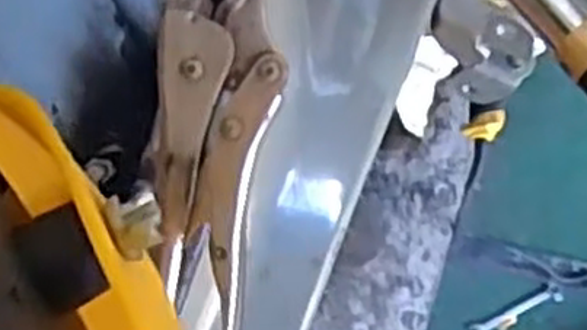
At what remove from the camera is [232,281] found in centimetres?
39.5

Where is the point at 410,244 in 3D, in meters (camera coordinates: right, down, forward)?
(0.128, 0.088, 1.148)

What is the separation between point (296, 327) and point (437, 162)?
0.562m

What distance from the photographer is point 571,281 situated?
65.54 inches

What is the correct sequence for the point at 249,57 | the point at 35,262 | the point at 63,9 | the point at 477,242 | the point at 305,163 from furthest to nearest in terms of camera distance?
the point at 477,242, the point at 63,9, the point at 305,163, the point at 249,57, the point at 35,262

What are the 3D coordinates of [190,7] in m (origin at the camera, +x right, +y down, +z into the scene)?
(-0.039, -0.059, 0.392)

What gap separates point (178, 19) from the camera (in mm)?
392

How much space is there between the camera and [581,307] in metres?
1.663

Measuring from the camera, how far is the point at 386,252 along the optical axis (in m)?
1.145

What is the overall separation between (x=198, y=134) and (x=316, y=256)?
26.8 centimetres

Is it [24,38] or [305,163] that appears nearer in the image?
[305,163]

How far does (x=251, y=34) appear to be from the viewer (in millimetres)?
392

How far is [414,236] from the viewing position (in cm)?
115.2

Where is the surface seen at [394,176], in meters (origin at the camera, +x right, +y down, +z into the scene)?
(0.113, 0.013, 1.170)

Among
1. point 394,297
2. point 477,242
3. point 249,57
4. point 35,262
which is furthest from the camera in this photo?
point 477,242

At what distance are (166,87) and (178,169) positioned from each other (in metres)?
0.031

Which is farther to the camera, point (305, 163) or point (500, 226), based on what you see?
point (500, 226)

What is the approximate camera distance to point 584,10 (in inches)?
13.77

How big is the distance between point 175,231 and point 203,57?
0.219ft

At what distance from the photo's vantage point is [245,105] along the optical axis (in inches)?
15.40

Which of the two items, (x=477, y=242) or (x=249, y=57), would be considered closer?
(x=249, y=57)

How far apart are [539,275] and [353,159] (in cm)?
111.7
